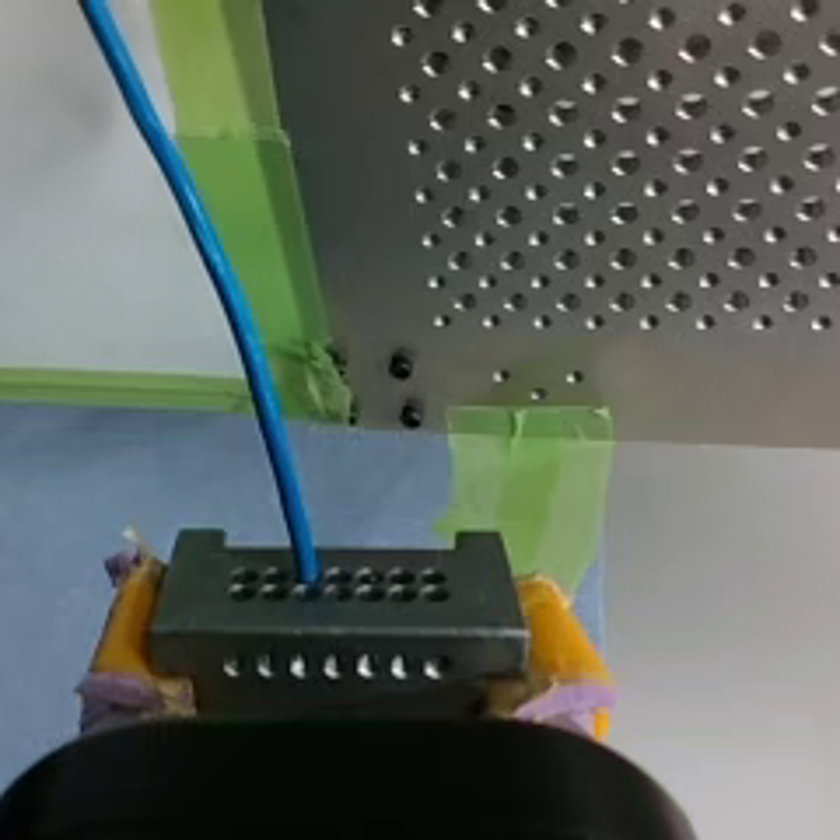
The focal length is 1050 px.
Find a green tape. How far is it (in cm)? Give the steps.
Location: (530, 453)
Endpoints: (453, 487), (603, 501)
Span in pixels = √((603 - 453)² + (501 - 487)²) = 151 px
Actual span ≈ 7.0 cm
Distance = focal length × actual span / span in pixels = 1050 × 7.0 / 151 = 48.7 cm
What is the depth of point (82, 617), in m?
0.679
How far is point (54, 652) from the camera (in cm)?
69.1
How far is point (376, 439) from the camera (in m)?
0.598
